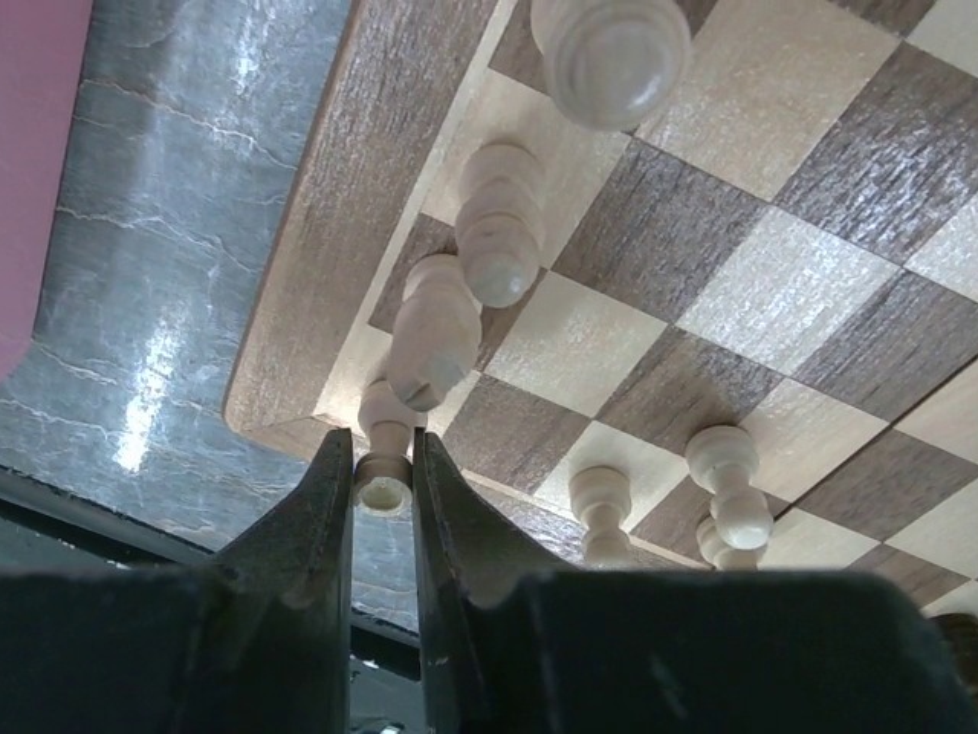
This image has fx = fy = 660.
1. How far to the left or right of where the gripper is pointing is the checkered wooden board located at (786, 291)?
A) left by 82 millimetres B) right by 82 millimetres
B
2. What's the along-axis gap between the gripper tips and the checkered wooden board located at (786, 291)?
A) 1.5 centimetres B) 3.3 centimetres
A
